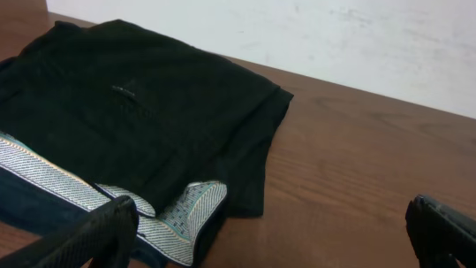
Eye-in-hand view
How long is a straight line from the fingertips to the navy-blue denim-like cloth seen at <26, 206>? Roughly is fine. Answer in a sentence. Answer: From the end effector fingertips to the navy-blue denim-like cloth seen at <26, 206> it is 25 centimetres.
